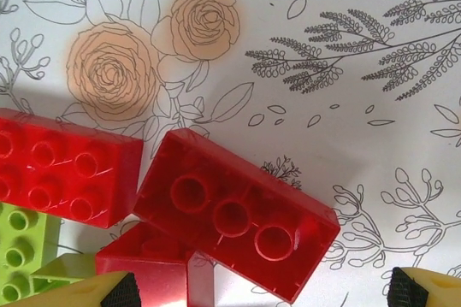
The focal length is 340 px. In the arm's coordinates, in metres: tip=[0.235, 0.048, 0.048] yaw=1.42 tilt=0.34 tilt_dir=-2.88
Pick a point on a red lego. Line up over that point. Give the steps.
Red lego: at (70, 171)
Going straight down, the gripper lands at: (270, 259)
Offset right in the picture ≈ -0.071 m
Offset up in the picture ≈ 0.029 m
Picture right, in the arm's axes = (cos(yaw), sin(yaw)) = (cos(1.42), sin(1.42)) = (0.150, 0.989)
Picture up, in the arm's axes = (-sin(yaw), cos(yaw)) = (-0.989, 0.150)
Move = offset right × picture right + offset up × picture up = -0.071 × (0.150, 0.989) + 0.029 × (-0.989, 0.150) = (-0.039, -0.066) m
New position = tip + move = (0.235, 0.048) + (-0.039, -0.066) = (0.196, -0.018) m
Distance to move = √((-0.039)² + (-0.066)²) = 0.077 m
Lined up already (within 0.02 m)? 0.077 ≥ 0.02, so no
